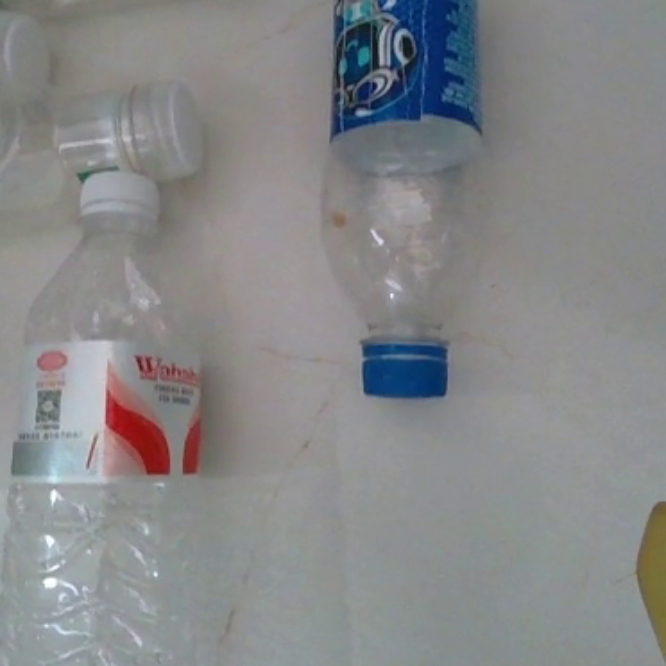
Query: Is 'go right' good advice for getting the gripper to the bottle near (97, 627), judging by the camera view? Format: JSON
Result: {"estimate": "no"}
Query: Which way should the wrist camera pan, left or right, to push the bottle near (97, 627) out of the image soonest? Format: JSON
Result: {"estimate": "right"}
